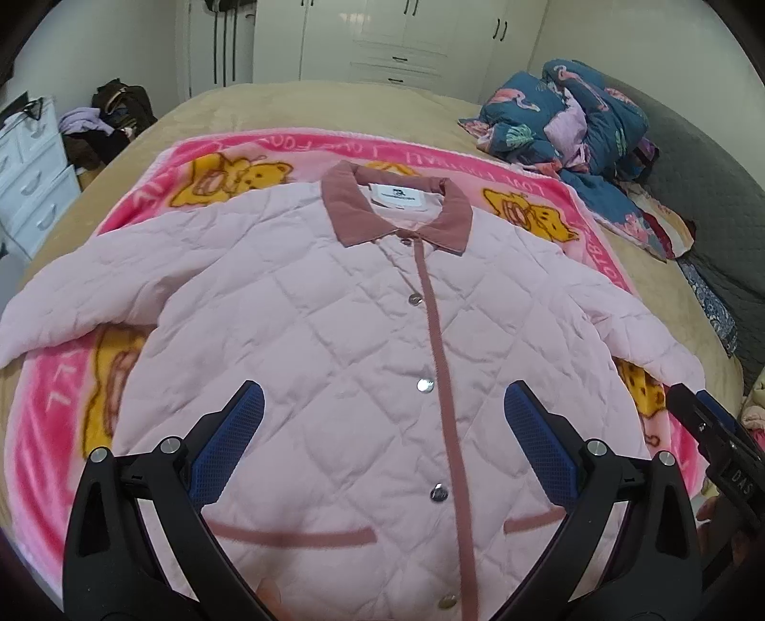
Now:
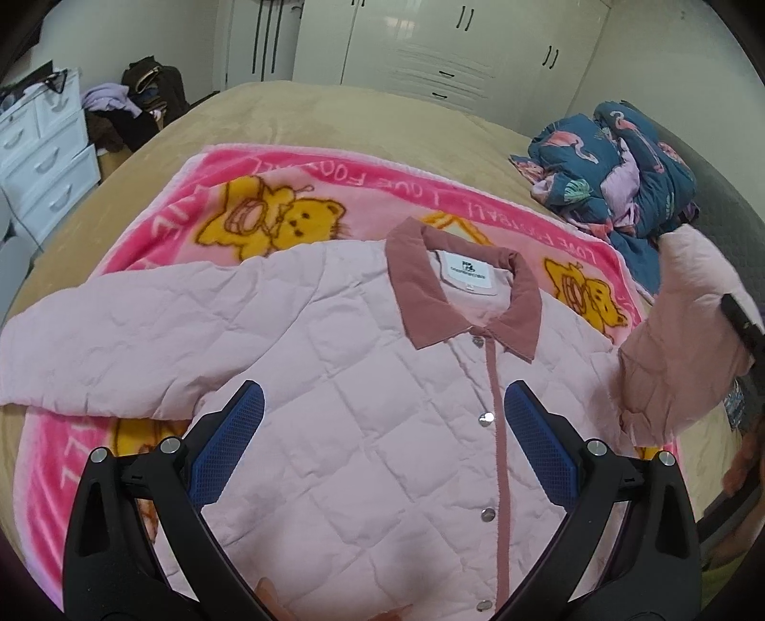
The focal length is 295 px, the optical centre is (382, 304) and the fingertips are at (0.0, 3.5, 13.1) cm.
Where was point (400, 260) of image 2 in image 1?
[331, 186]
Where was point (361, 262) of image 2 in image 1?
[299, 193]
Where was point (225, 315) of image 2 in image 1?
[190, 239]
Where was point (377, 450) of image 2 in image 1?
[309, 323]
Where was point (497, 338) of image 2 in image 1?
[424, 238]
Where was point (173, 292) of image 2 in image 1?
[150, 232]
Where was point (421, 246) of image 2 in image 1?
[350, 176]
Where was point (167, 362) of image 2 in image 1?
[141, 274]
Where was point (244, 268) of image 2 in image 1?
[206, 208]
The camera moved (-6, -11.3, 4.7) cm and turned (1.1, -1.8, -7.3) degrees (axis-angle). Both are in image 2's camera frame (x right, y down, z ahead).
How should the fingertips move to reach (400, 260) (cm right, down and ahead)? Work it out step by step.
In image 1: (331, 186)
Lens distortion: too large to triangulate
Estimated depth ~ 35.2 cm
Right of the camera = (x - centre x) * depth / focal length = (400 - 382) * 35.2 / 295 = 2.1 cm
Down from the camera = (y - centre y) * depth / focal length = (260 - 304) * 35.2 / 295 = -5.3 cm
From the fingertips = (right, down, depth) - fingertips = (2.1, -5.3, 35.2) - (0.0, 3.5, 13.1) = (2.1, -8.8, 22.1) cm
If I closed now, would that point be between the fingertips? no
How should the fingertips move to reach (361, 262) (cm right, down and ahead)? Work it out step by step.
In image 1: (299, 193)
Lens distortion: too large to triangulate
Estimated depth ~ 34.8 cm
Right of the camera = (x - centre x) * depth / focal length = (361 - 382) * 34.8 / 295 = -2.5 cm
Down from the camera = (y - centre y) * depth / focal length = (262 - 304) * 34.8 / 295 = -5.0 cm
From the fingertips = (right, down, depth) - fingertips = (-2.5, -5.0, 34.8) - (0.0, 3.5, 13.1) = (-2.5, -8.5, 21.7) cm
If I closed now, would that point be between the fingertips? no
